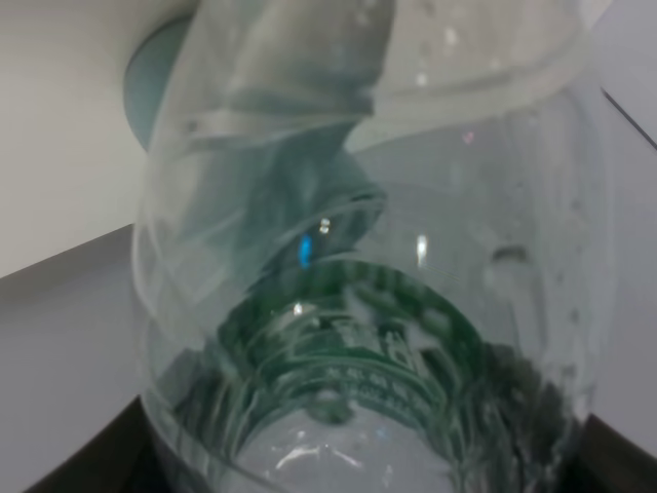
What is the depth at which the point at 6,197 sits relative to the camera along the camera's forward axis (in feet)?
0.86

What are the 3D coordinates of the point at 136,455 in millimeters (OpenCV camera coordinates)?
(-32, 35, 104)

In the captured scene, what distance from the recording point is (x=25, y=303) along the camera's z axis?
1.104ft

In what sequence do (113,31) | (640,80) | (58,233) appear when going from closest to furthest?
1. (113,31)
2. (58,233)
3. (640,80)

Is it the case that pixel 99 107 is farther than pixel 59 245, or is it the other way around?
pixel 59 245

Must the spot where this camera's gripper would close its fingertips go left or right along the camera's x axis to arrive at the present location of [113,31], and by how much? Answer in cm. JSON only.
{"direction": "left", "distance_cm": 7.9}

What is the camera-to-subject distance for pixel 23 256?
313mm

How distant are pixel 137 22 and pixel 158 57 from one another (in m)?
0.02

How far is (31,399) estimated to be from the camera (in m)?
0.32

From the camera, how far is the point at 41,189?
27.2 cm

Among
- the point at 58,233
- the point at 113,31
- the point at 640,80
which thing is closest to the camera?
the point at 113,31

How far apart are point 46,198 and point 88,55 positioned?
0.08 meters

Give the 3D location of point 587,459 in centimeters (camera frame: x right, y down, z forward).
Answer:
(3.9, 3.3, 9.6)

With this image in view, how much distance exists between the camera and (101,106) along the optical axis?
249 mm

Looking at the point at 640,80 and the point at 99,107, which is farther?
the point at 640,80

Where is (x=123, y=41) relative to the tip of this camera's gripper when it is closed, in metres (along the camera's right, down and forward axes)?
(-0.078, -0.104, 0.109)

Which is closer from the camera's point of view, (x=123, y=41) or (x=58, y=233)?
(x=123, y=41)

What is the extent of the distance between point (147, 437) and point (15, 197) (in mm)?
195

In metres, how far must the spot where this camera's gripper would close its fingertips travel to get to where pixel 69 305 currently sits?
0.27

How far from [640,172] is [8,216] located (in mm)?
469

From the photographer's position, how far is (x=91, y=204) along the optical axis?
0.31 metres

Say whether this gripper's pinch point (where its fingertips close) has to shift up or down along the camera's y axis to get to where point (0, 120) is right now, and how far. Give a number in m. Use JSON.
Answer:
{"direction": "up", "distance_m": 0.075}

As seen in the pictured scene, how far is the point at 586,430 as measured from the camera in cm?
9.5

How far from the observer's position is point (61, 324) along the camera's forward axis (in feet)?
1.13

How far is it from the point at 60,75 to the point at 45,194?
72mm

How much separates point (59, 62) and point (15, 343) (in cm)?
17.7

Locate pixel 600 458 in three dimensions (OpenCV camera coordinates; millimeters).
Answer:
(40, 31, 93)
